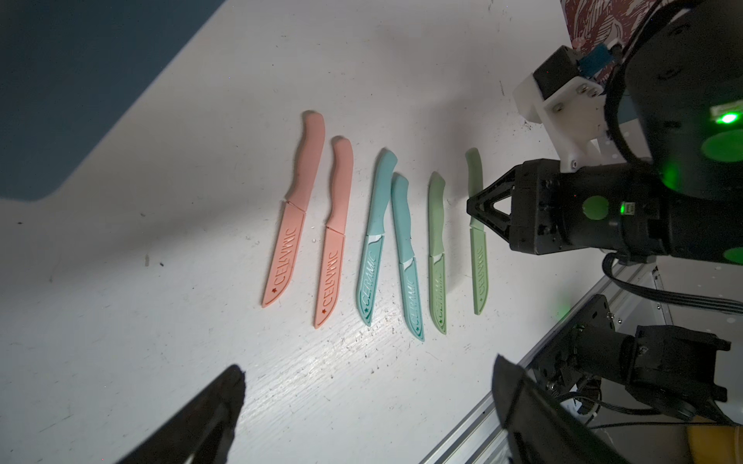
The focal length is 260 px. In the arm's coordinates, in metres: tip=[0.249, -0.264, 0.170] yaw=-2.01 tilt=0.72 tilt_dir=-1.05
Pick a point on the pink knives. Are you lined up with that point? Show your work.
Pink knives: at (309, 168)
Spot straight below the gripper: (292, 303)
Gap right in the image ≈ 0.012 m
Gap up in the image ≈ 0.118 m
Image right, in the arm's axes = (cos(yaw), sin(yaw)) = (cos(-2.01), sin(-2.01)) = (-0.425, -0.905)
Image up, in the arm's axes = (-sin(yaw), cos(yaw)) = (0.905, -0.425)
Move = gap right * image right + gap up * image up = 0.012 * (-0.425, -0.905) + 0.118 * (0.905, -0.425) = (0.102, -0.061) m
New position = tip + move = (0.249, -0.264) + (0.102, -0.061) = (0.351, -0.325) m
Distance to move = sqrt(0.102^2 + (-0.061)^2) = 0.119 m
Lined up (within 0.02 m)? 0.119 >= 0.02, so no
